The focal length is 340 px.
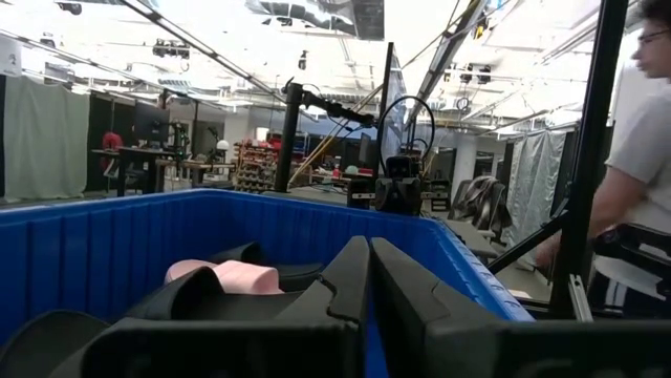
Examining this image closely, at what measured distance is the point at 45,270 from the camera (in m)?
0.330

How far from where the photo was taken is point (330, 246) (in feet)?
1.972

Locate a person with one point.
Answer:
(640, 137)

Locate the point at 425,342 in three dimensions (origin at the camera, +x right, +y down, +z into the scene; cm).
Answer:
(1.5, 2.6, 5.9)

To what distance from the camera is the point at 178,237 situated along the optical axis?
1.774ft

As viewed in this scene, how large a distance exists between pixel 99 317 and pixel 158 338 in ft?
1.531

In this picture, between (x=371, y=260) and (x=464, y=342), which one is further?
(x=371, y=260)

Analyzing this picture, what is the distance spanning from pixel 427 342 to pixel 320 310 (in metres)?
0.019

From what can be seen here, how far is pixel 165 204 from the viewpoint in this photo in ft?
1.657

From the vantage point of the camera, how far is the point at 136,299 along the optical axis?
456 millimetres

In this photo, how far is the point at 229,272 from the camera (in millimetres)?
436

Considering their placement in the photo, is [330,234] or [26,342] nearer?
[26,342]

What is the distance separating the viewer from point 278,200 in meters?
0.609

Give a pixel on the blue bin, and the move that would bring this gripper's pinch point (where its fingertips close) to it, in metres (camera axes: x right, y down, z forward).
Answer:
[125,210], offset (-0.279, 0.004, 0.316)

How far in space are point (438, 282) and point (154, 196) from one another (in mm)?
501

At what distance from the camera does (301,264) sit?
0.612 metres

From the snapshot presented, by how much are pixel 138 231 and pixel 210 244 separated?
0.177 m

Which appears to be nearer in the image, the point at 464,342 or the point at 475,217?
the point at 464,342

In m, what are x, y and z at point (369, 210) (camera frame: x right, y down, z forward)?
(0.055, 0.032, 0.605)
